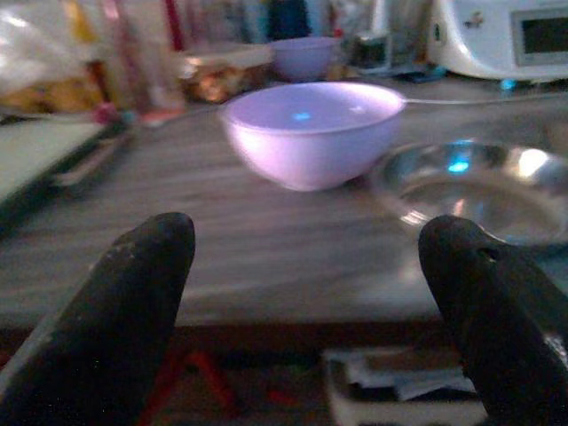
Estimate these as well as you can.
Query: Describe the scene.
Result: A light purple bowl and a shiny metal bowl sit on a greyish counter, with assorted bottles, containers and a white device with a dark screen behind them. Two black gripper fingers reach in from the bottom corners. Below the counter's edge there is a pale container and something red, and the image is rather blurry.
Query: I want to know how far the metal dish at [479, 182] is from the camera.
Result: 25.1cm
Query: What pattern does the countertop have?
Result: It has a streaky, wood-like pattern in greyish tones.
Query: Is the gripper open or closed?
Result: The gripper is open, with its two black fingers spread wide apart.
